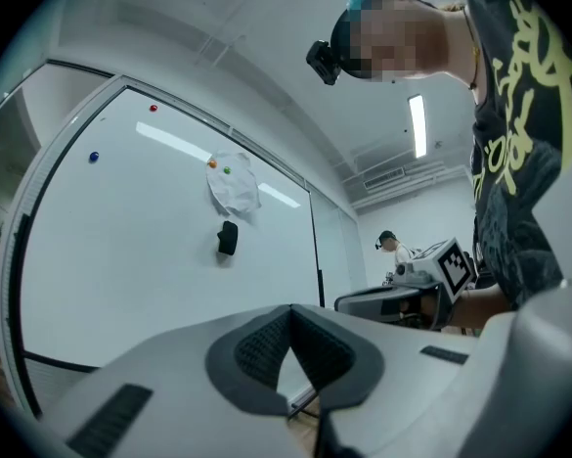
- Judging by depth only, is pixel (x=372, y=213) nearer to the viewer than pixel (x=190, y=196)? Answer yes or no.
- no
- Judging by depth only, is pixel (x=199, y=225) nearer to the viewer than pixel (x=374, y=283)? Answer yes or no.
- yes
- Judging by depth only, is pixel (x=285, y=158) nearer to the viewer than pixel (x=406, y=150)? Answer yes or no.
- yes
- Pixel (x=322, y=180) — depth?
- 9.3 feet
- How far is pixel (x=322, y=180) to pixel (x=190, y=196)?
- 9.0 feet
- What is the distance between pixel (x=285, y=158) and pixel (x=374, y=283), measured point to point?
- 10.3 feet
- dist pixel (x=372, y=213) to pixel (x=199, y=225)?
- 13.5 feet
